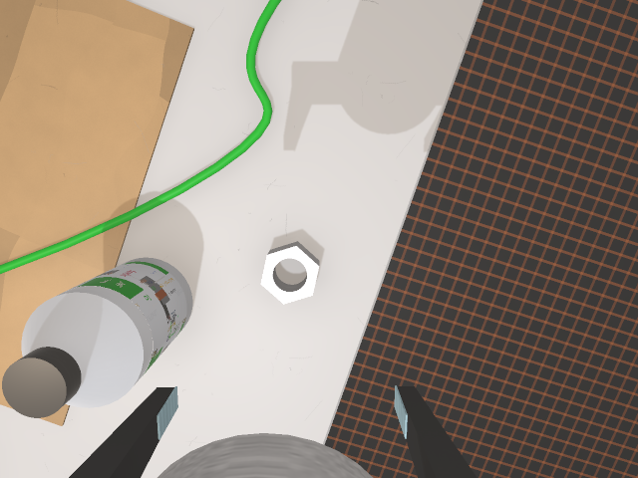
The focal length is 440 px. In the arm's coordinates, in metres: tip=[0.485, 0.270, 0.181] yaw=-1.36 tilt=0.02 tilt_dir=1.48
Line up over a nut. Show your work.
Nut: at (284, 288)
Where the gripper would land: (305, 274)
Offset right in the image ≈ -0.015 m
Offset up in the image ≈ -0.007 m
Image right, in the arm's axes = (cos(yaw), sin(yaw)) = (cos(-1.36), sin(-1.36)) = (0.209, -0.978)
Image up, in the arm's axes = (-sin(yaw), cos(yaw)) = (0.978, 0.209)
Move = offset right × image right + offset up × image up = -0.015 × (0.209, -0.978) + (-0.007) × (0.978, 0.209) = (-0.010, 0.013) m
New position = tip + move = (0.485, 0.270) + (-0.010, 0.013) = (0.475, 0.283) m
Distance to move = √((-0.010)² + 0.013²) = 0.016 m
Lined up to begin with (within 0.02 m)? 0.016 < 0.02, so yes
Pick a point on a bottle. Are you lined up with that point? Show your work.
Bottle: at (98, 338)
Where the gripper would land: (305, 274)
Offset right in the image ≈ -0.104 m
Offset up in the image ≈ -0.006 m
Image right, in the arm's axes = (cos(yaw), sin(yaw)) = (cos(-1.36), sin(-1.36)) = (0.209, -0.978)
Image up, in the arm's axes = (-sin(yaw), cos(yaw)) = (0.978, 0.209)
Move = offset right × image right + offset up × image up = -0.104 × (0.209, -0.978) + (-0.006) × (0.978, 0.209) = (-0.028, 0.100) m
New position = tip + move = (0.485, 0.270) + (-0.028, 0.100) = (0.457, 0.370) m
Distance to move = √((-0.028)² + 0.100²) = 0.104 m
Lined up (within 0.02 m)? 0.104 ≥ 0.02, so no
